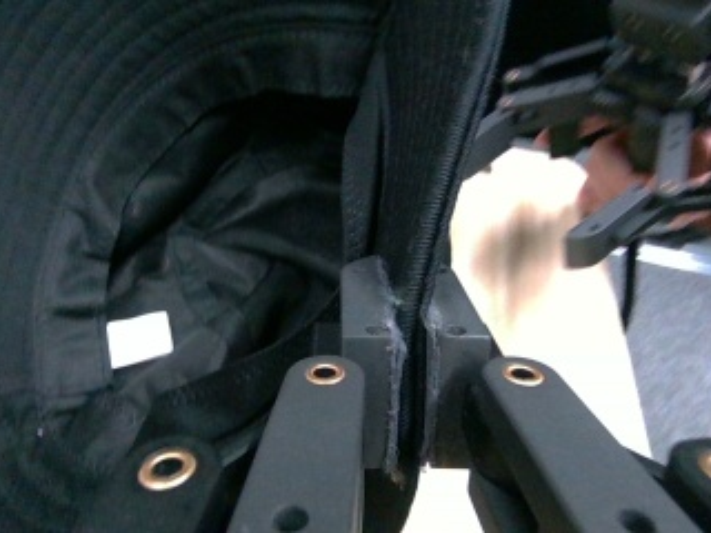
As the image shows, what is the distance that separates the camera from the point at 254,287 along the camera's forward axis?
26.5 cm

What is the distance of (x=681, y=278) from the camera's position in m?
1.288

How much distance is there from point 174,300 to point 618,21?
0.868 feet

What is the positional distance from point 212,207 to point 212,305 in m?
0.055

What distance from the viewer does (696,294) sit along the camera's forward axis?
125.5 cm

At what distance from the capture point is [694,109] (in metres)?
0.220

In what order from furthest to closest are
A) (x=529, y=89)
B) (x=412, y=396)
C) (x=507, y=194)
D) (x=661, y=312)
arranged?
(x=661, y=312)
(x=507, y=194)
(x=529, y=89)
(x=412, y=396)

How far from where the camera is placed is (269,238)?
10.61 inches

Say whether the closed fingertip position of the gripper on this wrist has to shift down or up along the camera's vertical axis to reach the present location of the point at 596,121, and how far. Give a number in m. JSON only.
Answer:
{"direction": "up", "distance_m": 0.087}

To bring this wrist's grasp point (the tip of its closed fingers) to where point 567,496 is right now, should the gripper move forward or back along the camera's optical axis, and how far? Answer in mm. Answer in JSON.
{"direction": "back", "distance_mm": 63}

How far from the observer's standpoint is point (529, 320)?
0.901 feet

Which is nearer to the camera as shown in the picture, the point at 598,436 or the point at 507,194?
the point at 598,436

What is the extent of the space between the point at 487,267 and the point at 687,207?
117 millimetres

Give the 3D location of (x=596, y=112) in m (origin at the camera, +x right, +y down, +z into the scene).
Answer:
(0.125, -0.080, 0.250)

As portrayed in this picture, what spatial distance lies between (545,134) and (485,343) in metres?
0.229

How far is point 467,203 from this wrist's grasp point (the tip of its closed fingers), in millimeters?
243

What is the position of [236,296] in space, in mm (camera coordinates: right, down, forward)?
(-65, 16, 262)

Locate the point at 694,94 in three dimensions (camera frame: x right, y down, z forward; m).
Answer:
(0.151, -0.077, 0.215)

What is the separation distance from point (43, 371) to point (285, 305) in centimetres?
11.6

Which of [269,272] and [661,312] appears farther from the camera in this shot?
[661,312]

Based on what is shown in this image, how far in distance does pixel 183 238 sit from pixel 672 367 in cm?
118.2

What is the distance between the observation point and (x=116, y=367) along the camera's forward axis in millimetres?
233

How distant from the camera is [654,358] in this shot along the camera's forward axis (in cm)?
110.6

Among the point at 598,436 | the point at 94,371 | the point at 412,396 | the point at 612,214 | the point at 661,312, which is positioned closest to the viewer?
the point at 598,436

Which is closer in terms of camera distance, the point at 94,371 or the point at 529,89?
the point at 94,371

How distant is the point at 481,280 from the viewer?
29.2 centimetres

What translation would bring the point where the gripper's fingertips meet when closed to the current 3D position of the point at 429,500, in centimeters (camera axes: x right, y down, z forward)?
(2.3, 9.2, 9.0)
